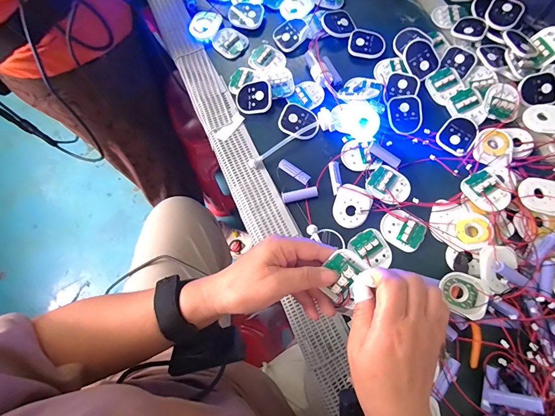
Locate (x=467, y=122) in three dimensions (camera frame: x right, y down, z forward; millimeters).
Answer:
(275, -124, 423)

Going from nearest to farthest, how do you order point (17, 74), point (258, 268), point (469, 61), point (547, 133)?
point (258, 268) → point (547, 133) → point (469, 61) → point (17, 74)

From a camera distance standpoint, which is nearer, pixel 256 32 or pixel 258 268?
pixel 258 268

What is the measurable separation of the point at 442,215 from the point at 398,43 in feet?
0.93

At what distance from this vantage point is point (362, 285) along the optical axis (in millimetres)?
273

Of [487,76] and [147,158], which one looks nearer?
[487,76]

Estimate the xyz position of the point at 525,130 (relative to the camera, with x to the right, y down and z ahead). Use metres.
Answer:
(0.356, -0.111, 0.410)

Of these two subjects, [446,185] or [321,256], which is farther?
[446,185]

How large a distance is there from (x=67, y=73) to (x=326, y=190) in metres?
0.44

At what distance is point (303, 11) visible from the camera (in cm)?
53.1

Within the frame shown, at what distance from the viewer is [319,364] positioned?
38.2 centimetres

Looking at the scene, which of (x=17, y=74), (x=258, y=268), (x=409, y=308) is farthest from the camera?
(x=17, y=74)

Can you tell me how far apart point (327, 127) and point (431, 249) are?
0.742ft

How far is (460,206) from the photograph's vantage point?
39.9 cm

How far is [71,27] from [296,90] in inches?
12.50

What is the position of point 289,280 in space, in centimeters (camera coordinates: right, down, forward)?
(1.1, 6.2, 27.0)

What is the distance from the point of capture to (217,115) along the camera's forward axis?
499 mm

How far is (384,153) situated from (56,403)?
420 millimetres

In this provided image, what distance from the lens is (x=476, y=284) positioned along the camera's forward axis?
13.99 inches

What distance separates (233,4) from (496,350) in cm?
65.5

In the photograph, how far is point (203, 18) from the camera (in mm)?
548

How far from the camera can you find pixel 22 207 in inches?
54.42

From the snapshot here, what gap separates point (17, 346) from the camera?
0.890 feet
